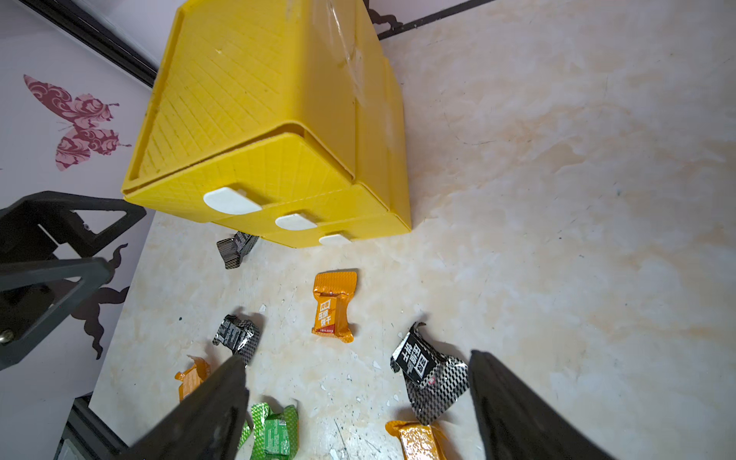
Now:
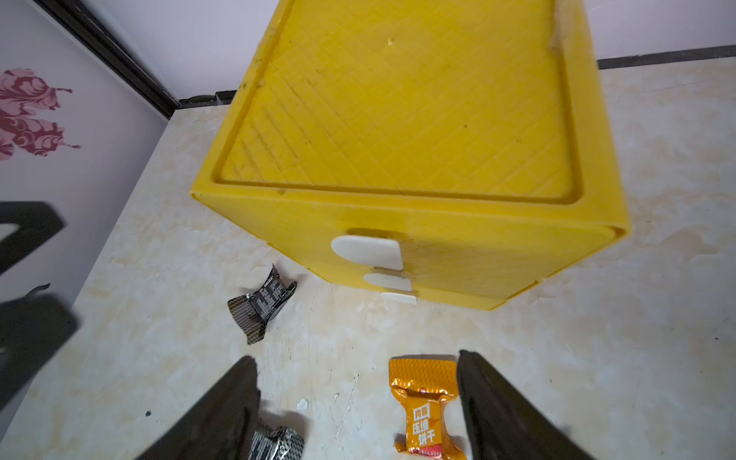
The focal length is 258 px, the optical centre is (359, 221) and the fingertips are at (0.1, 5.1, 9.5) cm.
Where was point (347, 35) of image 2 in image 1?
[200, 55]
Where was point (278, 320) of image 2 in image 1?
[251, 254]
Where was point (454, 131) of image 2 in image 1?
[241, 98]
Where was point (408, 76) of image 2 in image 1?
[223, 71]
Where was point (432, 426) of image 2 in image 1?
[330, 313]
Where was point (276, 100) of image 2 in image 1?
[164, 117]
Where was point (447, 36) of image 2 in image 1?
[246, 36]
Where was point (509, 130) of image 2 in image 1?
[264, 85]
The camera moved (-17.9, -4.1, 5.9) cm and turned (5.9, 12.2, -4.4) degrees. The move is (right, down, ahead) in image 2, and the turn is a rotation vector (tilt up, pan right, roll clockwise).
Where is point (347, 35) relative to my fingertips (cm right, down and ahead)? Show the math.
Same point in image 1: (200, 55)
Lens distortion: small
With the camera's turn undone = (200, 55) rotated by (-5.9, -12.2, 4.4) degrees = (141, 53)
Parallax in x = 141 − 347 = -206 px
Pixels from centre = 141 − 359 = -218 px
Depth = (focal length × move right − pixels from centre × move ahead) ÷ parallax = (258 × (-17.9) − (-218) × 5.9) ÷ (-206) = (-4618.2 − (-1286.2)) ÷ (-206) = -3332 ÷ (-206) = 16.2 cm
Right of the camera ≈ -0.7 cm
Down from the camera ≈ -10.9 cm
From the fingertips = (right, down, depth) − fingertips = (-0.7, -10.9, 16.2) − (0.1, 5.1, 9.5) = (-0.8, -16.0, 6.7) cm
Would closing now pinch that exact spot? no
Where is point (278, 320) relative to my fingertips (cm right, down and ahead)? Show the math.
Same point in image 1: (251, 254)
Lens distortion: small
With the camera's turn undone = (251, 254) rotated by (-5.9, -12.2, 4.4) degrees = (172, 276)
Parallax in x = 172 − 278 = -106 px
Pixels from centre = 172 − 359 = -187 px
Depth = (focal length × move right − pixels from centre × move ahead) ÷ parallax = (258 × (-17.9) − (-187) × 5.9) ÷ (-106) = (-4618.2 − (-1103.3)) ÷ (-106) = -3514.9 ÷ (-106) = 33.2 cm
Right of the camera ≈ -10.4 cm
Down from the camera ≈ 11.9 cm
From the fingertips = (right, down, depth) − fingertips = (-10.4, 11.9, 33.2) − (0.1, 5.1, 9.5) = (-10.5, 6.8, 23.7) cm
Would closing now pinch that exact spot? no
